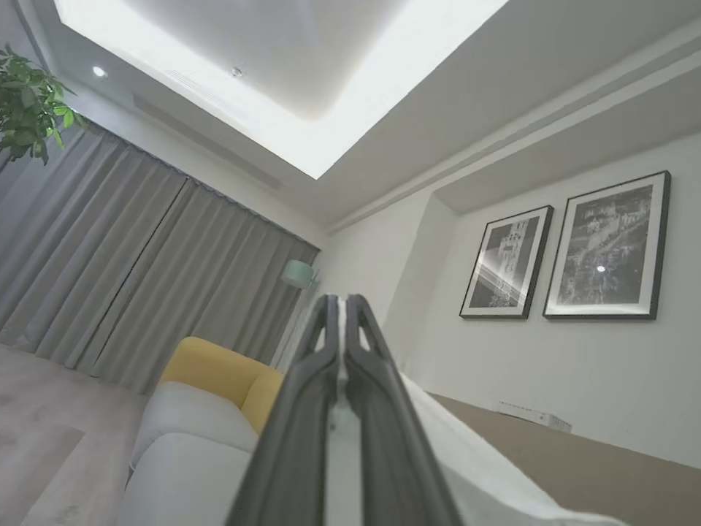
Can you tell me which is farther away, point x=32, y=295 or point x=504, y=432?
point x=32, y=295
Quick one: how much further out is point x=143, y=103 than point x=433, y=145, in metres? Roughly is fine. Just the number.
0.9
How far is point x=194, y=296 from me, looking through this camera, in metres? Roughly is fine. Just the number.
3.5
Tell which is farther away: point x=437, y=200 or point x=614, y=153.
point x=437, y=200
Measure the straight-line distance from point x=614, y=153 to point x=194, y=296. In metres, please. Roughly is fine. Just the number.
3.4
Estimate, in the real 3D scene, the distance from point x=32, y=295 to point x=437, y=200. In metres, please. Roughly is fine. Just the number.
3.4
